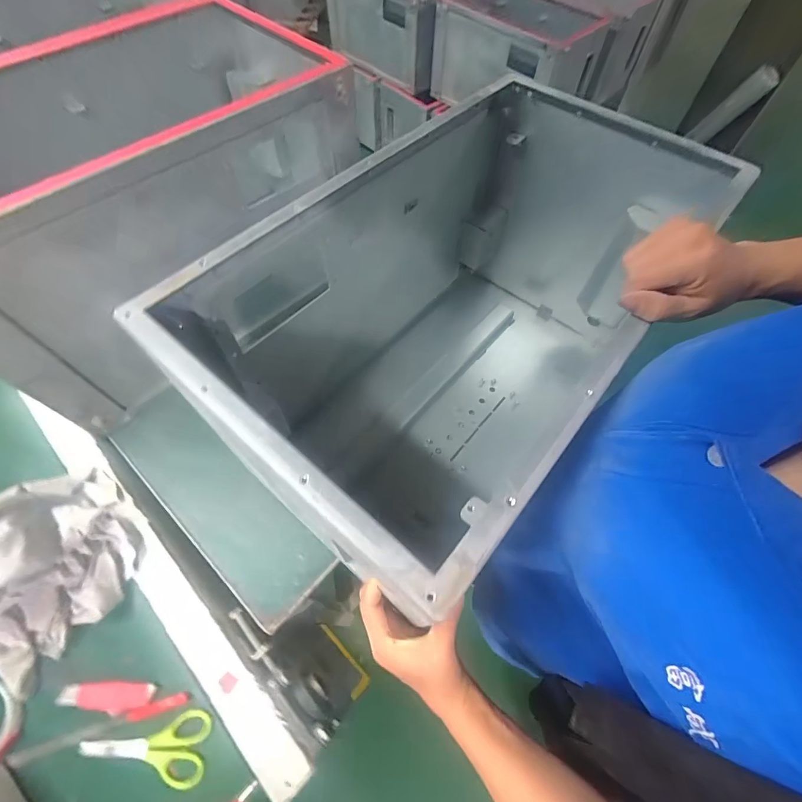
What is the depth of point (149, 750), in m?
0.410
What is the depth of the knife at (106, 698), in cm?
43.4
